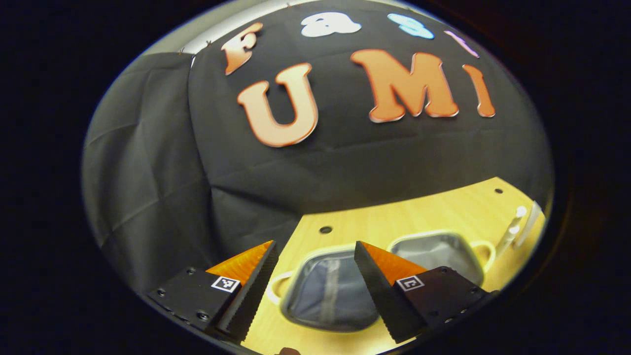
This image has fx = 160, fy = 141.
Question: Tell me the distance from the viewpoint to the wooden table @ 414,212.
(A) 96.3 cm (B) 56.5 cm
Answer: (B)

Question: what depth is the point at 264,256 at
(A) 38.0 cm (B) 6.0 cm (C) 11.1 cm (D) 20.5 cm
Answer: (C)

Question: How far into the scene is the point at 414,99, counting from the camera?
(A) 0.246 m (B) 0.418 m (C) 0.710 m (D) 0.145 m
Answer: (B)

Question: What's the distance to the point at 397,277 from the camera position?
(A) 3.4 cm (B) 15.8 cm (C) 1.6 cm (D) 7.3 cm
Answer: (D)

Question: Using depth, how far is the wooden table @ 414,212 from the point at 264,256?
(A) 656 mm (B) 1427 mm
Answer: (A)

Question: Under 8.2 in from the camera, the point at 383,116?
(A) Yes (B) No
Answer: (B)

